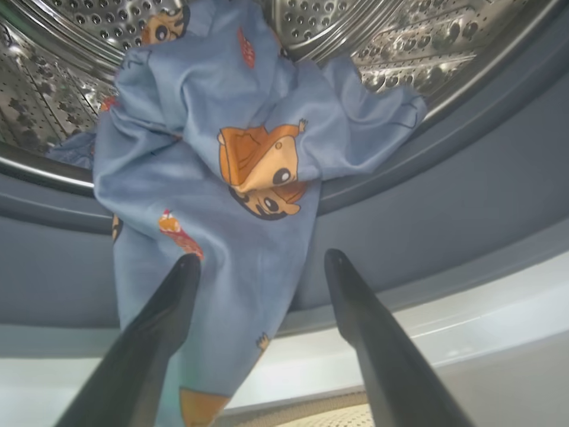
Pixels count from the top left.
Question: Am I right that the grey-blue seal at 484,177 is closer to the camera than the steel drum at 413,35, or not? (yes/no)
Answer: Yes.

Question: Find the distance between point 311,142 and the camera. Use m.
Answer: 0.132 metres.

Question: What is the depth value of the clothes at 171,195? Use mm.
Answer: 119 millimetres.

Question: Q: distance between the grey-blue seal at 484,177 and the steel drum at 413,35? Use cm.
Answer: 26.6 centimetres.

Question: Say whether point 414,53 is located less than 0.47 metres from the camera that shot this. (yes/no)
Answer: Yes.

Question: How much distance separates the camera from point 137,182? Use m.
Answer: 0.124 metres.

